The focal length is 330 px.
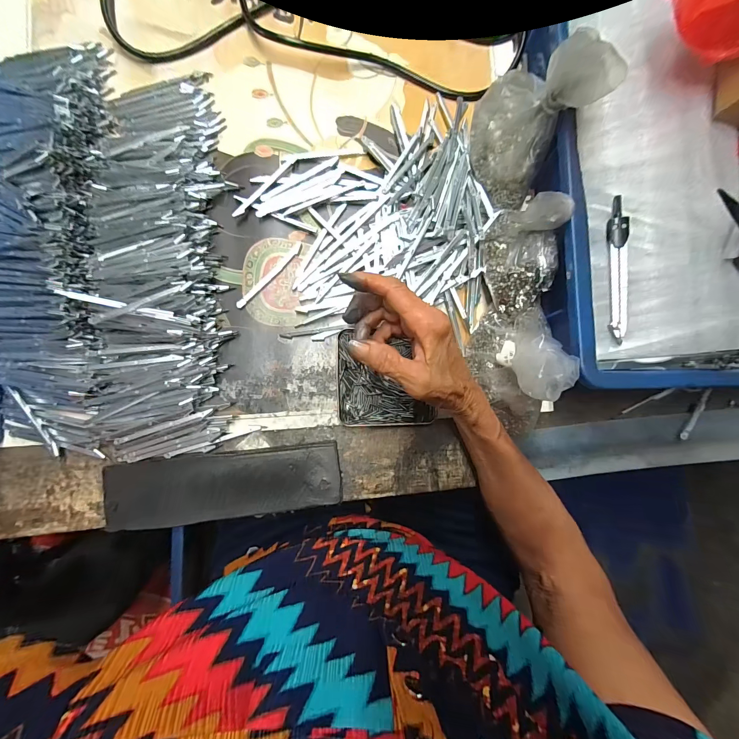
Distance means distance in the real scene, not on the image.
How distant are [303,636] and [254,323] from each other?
0.857 feet

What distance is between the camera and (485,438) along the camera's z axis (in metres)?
0.27

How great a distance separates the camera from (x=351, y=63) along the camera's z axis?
35.8 centimetres

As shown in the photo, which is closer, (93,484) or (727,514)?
(93,484)

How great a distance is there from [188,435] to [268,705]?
0.699 feet

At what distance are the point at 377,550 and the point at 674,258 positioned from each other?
1.145 feet

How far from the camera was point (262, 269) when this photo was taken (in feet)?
1.09

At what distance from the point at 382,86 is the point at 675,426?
18.57 inches

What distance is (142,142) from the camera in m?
0.33

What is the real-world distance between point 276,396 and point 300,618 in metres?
0.18

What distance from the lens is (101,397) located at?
30.1 cm

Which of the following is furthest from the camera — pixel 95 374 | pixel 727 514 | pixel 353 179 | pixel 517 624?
pixel 727 514

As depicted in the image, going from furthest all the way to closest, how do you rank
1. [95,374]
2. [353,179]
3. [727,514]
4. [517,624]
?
[727,514]
[353,179]
[95,374]
[517,624]

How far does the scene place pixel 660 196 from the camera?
0.26m

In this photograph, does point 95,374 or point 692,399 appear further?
point 692,399

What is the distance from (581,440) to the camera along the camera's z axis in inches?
12.96

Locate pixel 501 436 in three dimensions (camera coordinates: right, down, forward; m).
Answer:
(0.110, 0.056, 0.272)

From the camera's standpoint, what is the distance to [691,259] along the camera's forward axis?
25.1 centimetres

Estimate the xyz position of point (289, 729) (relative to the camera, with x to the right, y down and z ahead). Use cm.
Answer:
(-3.9, 17.6, 15.9)

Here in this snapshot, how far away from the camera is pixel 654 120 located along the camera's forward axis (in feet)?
0.86

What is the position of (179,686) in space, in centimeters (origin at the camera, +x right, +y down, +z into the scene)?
(-10.2, 17.1, 17.6)

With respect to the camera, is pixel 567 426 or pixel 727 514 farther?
pixel 727 514

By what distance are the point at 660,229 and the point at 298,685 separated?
0.40 meters
